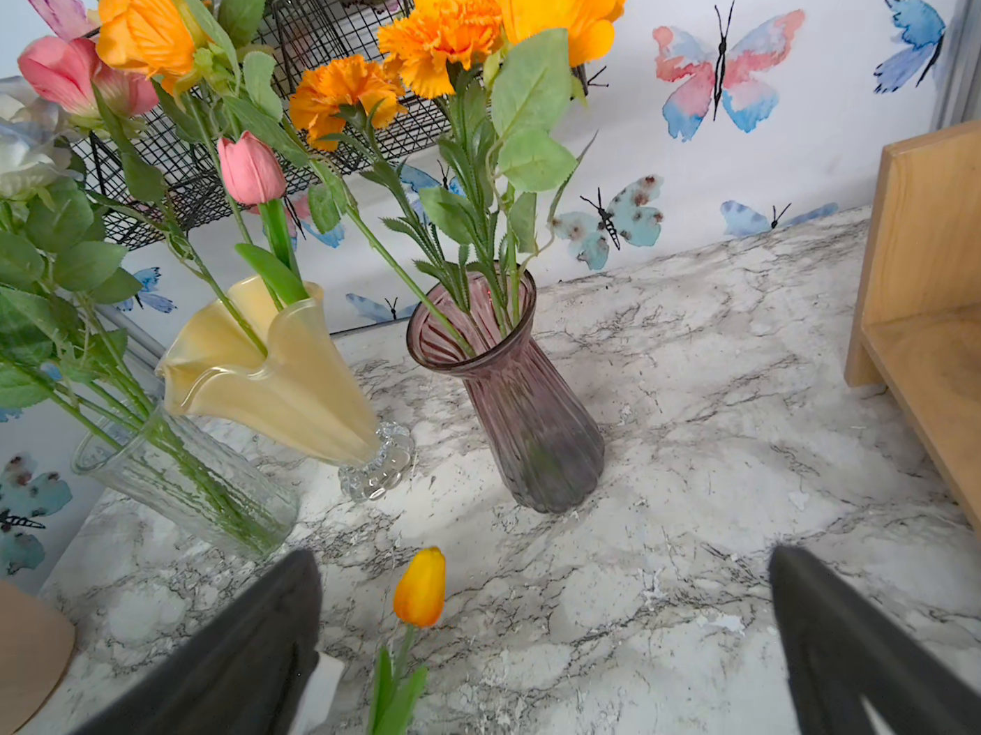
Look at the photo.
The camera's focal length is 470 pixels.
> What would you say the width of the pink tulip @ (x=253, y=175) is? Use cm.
3.7 cm
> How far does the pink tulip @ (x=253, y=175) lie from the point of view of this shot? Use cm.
31.7 cm
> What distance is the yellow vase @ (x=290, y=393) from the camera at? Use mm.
382 mm
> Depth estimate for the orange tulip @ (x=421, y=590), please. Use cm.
38.0 cm
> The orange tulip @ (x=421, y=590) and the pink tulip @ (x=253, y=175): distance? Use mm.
319 mm
